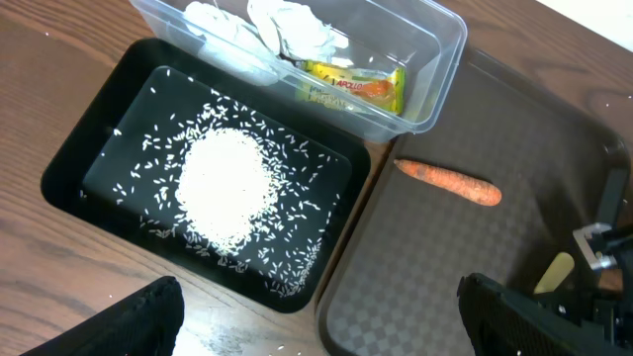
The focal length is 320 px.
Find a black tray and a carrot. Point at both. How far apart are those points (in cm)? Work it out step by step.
Black tray: pixel (161, 84), depth ≈ 35.2 cm
Carrot: pixel (471, 188), depth ≈ 38.1 cm
Difference across the image ≈ 37.3 cm
Depth difference = 38.1 − 35.2 = 2.9 cm
Straight-line distance = √(difference across the image² + depth difference²) = √(37.3² + 2.9²) = 37.4 cm
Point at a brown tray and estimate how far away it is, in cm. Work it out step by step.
Location: (508, 136)
Opposite edges: (378, 178), (534, 286)
Span in pixels = √((534 − 378)² + (286 − 178)²) = 190 px
Physical span ≈ 23.4 cm
Depth = focal length × physical span / span in pixels = 320 × 23.4 / 190 = 39.4 cm
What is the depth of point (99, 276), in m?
0.318
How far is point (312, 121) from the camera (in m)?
0.358
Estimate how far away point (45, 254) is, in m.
0.313
